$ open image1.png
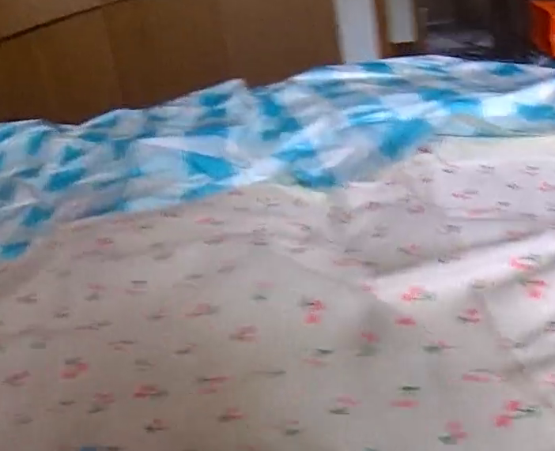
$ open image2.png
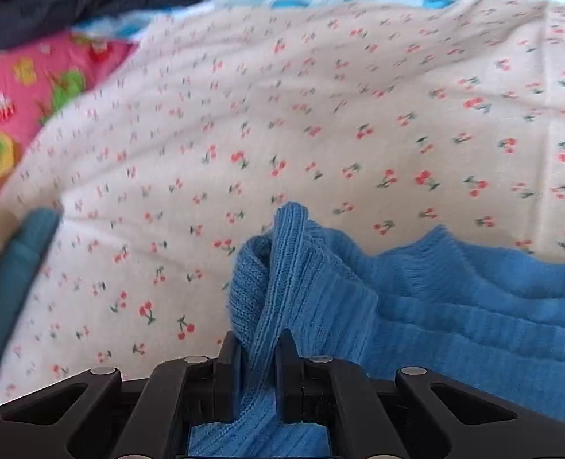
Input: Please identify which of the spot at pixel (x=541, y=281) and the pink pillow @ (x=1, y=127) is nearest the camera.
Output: the spot at pixel (x=541, y=281)
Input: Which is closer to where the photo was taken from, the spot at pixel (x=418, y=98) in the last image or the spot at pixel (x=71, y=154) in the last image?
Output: the spot at pixel (x=418, y=98) in the last image
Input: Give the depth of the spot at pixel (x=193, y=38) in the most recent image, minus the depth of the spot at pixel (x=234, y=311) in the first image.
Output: 19 cm
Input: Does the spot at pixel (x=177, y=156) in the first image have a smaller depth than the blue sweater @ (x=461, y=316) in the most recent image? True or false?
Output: false
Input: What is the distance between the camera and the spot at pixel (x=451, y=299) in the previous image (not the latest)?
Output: 36 cm
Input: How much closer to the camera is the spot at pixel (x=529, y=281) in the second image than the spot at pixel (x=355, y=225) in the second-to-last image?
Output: 29 cm
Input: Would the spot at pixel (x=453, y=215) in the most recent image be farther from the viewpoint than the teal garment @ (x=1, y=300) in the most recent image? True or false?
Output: false
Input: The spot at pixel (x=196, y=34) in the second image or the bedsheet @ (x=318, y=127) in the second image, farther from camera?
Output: the spot at pixel (x=196, y=34) in the second image
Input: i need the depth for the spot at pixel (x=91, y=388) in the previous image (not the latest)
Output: 33 cm
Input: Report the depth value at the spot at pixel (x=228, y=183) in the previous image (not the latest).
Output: 61 cm
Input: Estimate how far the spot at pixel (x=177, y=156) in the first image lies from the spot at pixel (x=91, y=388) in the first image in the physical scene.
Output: 39 cm
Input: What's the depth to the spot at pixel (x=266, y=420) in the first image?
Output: 29 cm
